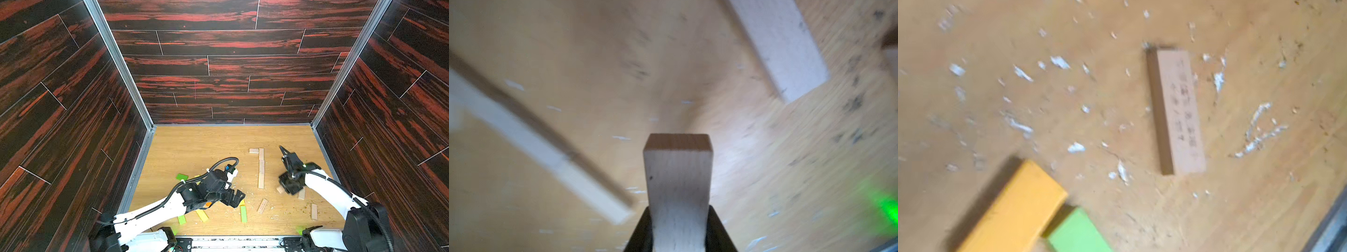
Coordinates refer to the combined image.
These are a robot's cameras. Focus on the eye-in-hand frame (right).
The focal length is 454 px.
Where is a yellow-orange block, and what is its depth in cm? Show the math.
Position in the image: (1008, 225)
Edge pixels: (986, 209), (1035, 245)
Span in pixels = √((1035 - 986)² + (245 - 209)²) = 61 px
True span ≈ 3.1 cm
Distance from the camera = focal length · true span / span in pixels = 454 · 3.1 / 61 = 23.1 cm
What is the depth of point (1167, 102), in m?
0.289
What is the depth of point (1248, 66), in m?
0.339
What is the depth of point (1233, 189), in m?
0.308
